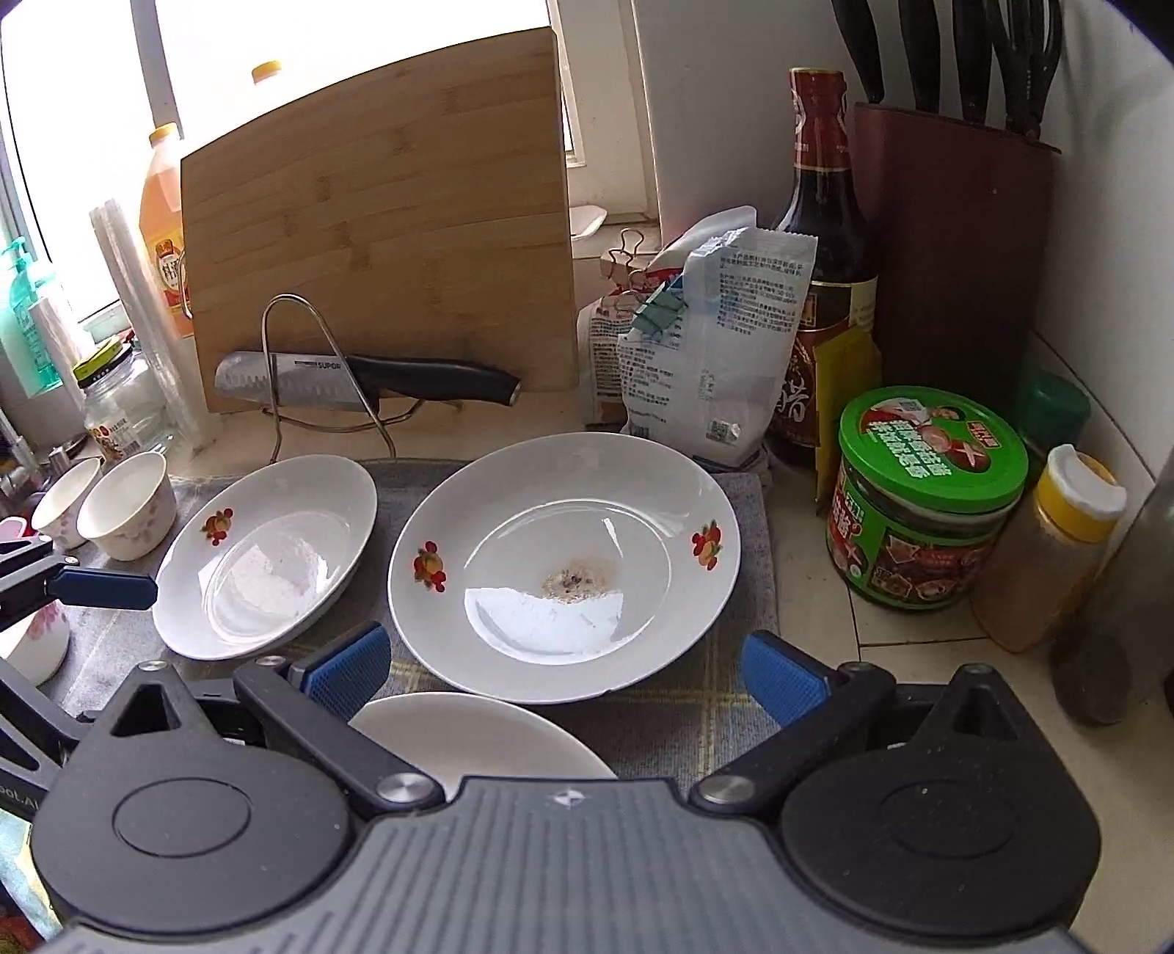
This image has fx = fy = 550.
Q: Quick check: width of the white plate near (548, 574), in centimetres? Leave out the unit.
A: 17.7
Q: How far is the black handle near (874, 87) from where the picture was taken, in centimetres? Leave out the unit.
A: 21.4
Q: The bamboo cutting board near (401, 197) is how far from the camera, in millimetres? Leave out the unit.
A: 316
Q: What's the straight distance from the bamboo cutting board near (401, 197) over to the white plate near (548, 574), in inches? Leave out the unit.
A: 10.5
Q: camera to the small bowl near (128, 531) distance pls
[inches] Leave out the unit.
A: 13.4
